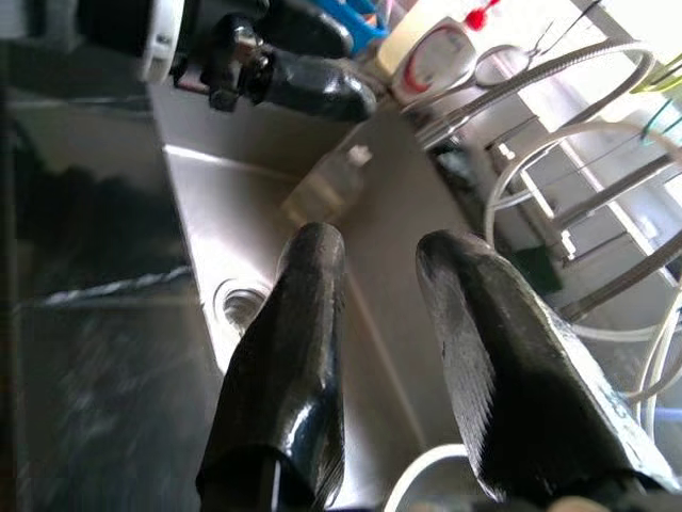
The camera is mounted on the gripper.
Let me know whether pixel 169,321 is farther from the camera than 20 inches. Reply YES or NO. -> NO
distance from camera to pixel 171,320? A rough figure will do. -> About 7 inches
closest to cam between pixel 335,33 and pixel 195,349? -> Pixel 195,349
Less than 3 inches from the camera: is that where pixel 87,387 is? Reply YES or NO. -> NO
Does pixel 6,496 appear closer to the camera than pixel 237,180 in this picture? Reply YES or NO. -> YES
